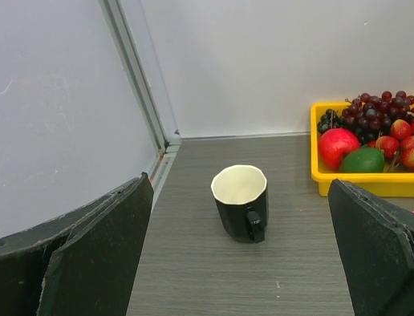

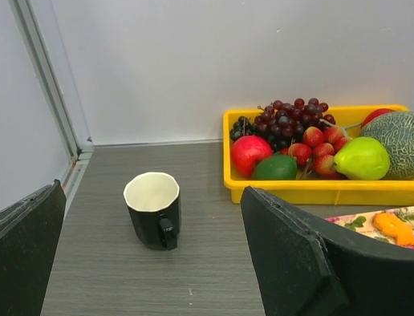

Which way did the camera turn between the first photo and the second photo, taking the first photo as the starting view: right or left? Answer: right
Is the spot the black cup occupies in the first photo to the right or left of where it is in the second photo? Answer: right
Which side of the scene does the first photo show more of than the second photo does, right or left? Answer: left
